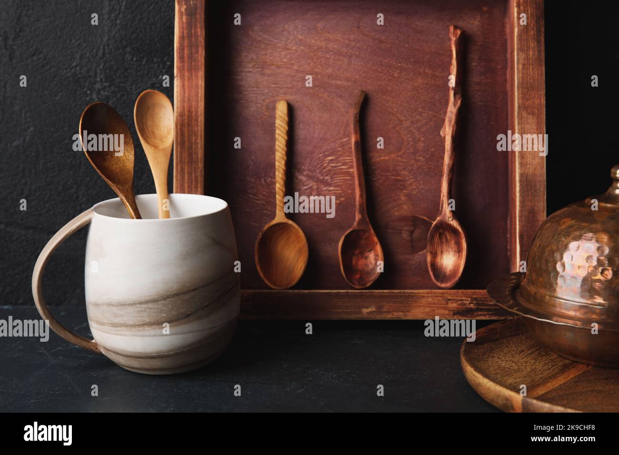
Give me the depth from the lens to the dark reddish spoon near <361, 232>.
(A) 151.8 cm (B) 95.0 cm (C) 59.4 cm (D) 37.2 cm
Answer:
C
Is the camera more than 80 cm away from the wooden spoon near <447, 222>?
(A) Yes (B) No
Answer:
B
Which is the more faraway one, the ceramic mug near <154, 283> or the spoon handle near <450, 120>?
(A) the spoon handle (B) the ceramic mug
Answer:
A
